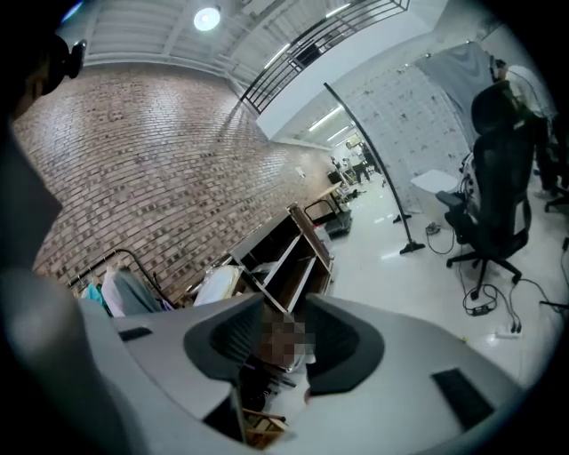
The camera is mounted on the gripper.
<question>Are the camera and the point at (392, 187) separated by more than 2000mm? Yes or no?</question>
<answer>No.</answer>
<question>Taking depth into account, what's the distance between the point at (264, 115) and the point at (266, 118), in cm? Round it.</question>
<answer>10cm.</answer>
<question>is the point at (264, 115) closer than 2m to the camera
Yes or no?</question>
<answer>No.</answer>
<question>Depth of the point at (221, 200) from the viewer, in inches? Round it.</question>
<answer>55in.</answer>
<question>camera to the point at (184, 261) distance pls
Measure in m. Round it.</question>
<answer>0.93m.</answer>
